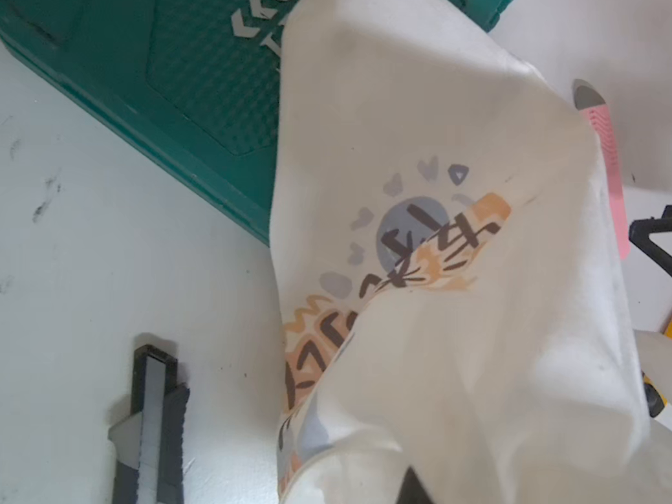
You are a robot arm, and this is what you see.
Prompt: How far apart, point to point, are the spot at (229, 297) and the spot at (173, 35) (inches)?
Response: 5.2 inches

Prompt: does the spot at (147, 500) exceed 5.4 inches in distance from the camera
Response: yes

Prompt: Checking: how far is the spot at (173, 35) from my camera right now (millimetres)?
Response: 219 millimetres

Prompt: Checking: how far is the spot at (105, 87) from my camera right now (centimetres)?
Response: 21.2 centimetres

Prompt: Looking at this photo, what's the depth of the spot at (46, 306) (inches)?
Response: 10.0 inches

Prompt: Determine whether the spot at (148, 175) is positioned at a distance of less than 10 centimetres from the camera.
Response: no

